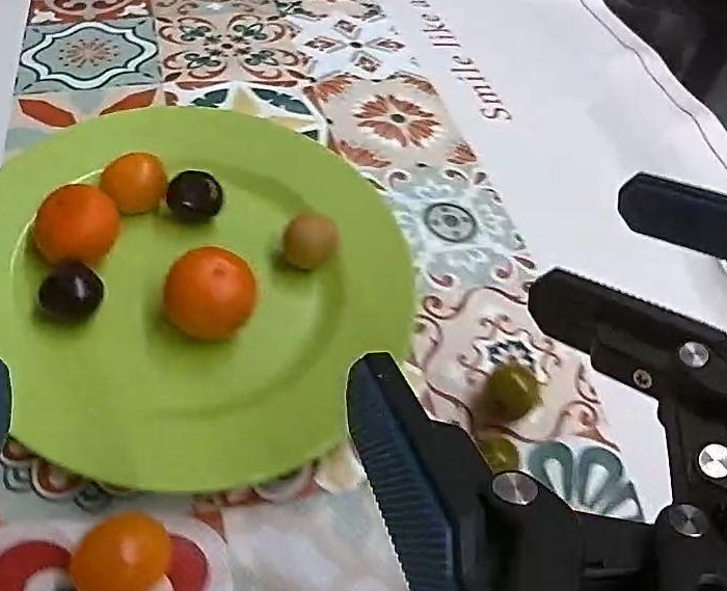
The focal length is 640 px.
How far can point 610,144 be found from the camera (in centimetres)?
45.8

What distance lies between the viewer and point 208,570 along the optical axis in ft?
0.736

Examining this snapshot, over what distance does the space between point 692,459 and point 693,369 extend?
2.3cm

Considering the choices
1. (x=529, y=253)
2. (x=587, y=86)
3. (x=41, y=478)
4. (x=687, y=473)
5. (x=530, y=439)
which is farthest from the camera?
(x=587, y=86)

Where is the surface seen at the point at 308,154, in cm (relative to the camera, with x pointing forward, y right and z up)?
(34.3, -2.9, 7.7)

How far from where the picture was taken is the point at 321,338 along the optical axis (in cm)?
28.9

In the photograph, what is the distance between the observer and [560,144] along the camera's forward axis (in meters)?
0.440

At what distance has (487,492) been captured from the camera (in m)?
0.090

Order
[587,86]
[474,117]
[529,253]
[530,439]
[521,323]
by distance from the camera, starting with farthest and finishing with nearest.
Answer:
[587,86] → [474,117] → [529,253] → [521,323] → [530,439]

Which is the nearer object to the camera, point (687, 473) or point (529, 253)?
point (687, 473)

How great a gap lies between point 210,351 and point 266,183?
105 mm

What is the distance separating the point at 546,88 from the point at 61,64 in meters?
0.372

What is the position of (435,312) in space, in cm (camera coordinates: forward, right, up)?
(32.4, 3.7, -0.9)

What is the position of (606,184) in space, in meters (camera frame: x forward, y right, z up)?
(0.426, 0.175, 0.070)

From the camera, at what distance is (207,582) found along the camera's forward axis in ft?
0.727

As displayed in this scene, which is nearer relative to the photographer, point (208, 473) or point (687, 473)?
point (687, 473)

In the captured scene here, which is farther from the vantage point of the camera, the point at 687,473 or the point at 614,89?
the point at 614,89

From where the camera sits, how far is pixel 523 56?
0.510 m

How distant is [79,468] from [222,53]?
315 mm

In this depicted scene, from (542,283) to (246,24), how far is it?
0.378 meters

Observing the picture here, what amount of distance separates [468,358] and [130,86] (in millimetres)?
269

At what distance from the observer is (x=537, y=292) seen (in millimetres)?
157

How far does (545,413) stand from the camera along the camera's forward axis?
30.3cm
